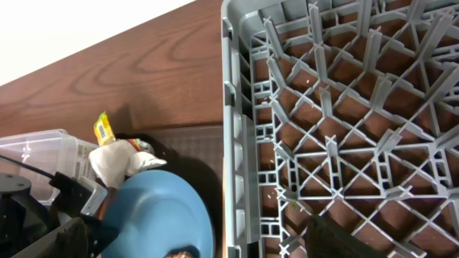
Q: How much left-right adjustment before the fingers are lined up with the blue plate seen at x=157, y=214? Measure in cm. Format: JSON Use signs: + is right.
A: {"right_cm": -7.1}
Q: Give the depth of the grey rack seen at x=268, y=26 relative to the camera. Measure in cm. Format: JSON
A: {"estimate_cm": 32.8}
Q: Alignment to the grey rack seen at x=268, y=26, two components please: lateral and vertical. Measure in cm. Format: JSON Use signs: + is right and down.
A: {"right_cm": 8.6, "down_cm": -6.9}
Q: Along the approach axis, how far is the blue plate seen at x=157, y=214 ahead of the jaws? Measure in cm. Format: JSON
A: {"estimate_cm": 27.4}
